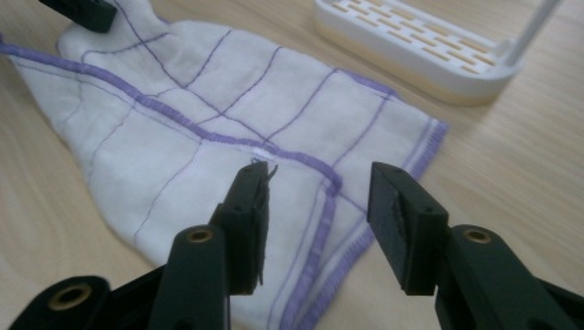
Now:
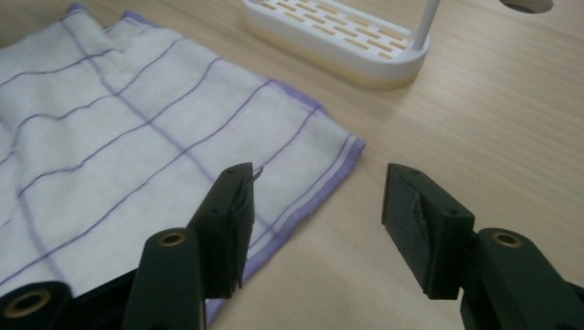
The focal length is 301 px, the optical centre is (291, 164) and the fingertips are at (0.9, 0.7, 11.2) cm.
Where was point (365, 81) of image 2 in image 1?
[444, 95]
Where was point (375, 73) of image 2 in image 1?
[455, 87]
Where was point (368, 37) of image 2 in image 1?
[448, 48]
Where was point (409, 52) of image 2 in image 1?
[500, 69]
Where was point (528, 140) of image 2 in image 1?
out of view
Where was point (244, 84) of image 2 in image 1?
[312, 71]
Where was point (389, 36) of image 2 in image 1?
[471, 48]
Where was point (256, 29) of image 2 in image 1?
[325, 31]
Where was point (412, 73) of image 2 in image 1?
[498, 90]
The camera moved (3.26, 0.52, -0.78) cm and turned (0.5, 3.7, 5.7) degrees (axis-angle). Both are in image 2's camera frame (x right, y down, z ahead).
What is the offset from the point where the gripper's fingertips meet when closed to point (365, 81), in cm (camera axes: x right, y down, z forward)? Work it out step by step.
Same point in image 1: (444, 95)
Lens distortion: small
Without the rotation = (444, 95) rotated by (-0.5, -3.7, -5.7) degrees = (413, 86)
Disparity in x = 413 - 365 = 48 px
Pixels from centre = 413 - 291 = 122 px
Depth = (focal length * move right - pixels from centre * move ahead) / disparity = (301 * 3.26 - 122 * (-0.78)) / 48 = (981.26 - (-95.16)) / 48 = 1076.42 / 48 = 22.4 cm
Right of the camera = (x - centre x) * depth / focal length = (365 - 291) * 22.4 / 301 = 5.5 cm
Down from the camera = (y - centre y) * depth / focal length = (81 - 164) * 22.4 / 301 = -6.2 cm
Offset = (right, down, depth) - fingertips = (5.5, -6.2, 22.4) - (0.9, 0.7, 11.2) = (4.6, -6.9, 11.2) cm
If I closed now, would that point be between the fingertips? no
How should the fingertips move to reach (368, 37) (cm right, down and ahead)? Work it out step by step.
Same point in image 1: (448, 48)
Lens distortion: small
Without the rotation = (448, 48) rotated by (-0.5, -3.7, -5.7) degrees = (412, 41)
Disparity in x = 412 - 368 = 44 px
Pixels from centre = 412 - 291 = 121 px
Depth = (focal length * move right - pixels from centre * move ahead) / disparity = (301 * 3.26 - 121 * (-0.78)) / 44 = (981.26 - (-94.38)) / 44 = 1075.64 / 44 = 24.4 cm
Right of the camera ≈ 6.3 cm
Down from the camera ≈ -10.5 cm
Offset = (right, down, depth) - fingertips = (6.3, -10.5, 24.4) - (0.9, 0.7, 11.2) = (5.4, -11.2, 13.2) cm
If I closed now, would that point be between the fingertips? no
